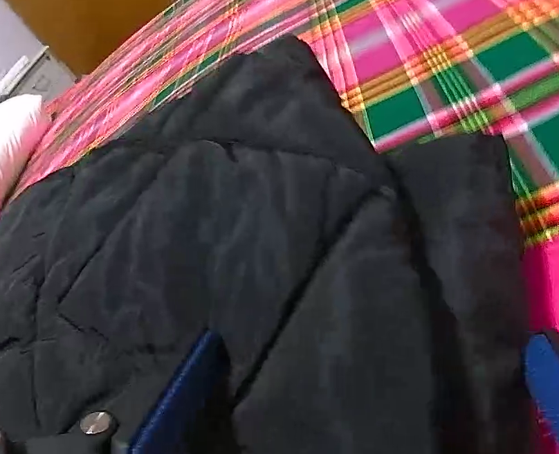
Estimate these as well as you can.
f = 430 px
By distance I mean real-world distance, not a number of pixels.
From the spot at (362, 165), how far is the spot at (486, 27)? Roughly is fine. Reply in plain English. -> The distance separating the spot at (362, 165) and the spot at (486, 27) is roughly 7 inches.
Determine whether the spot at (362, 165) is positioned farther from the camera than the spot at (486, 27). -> No
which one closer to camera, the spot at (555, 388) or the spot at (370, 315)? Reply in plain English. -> The nearer to the camera, of the spot at (555, 388) and the spot at (370, 315), is the spot at (555, 388).
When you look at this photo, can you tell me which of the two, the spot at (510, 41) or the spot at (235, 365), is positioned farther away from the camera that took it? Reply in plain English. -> Between the spot at (510, 41) and the spot at (235, 365), the greater distance from the camera belongs to the spot at (510, 41).
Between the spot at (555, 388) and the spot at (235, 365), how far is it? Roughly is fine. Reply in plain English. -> The distance from the spot at (235, 365) to the spot at (555, 388) is 3 inches.
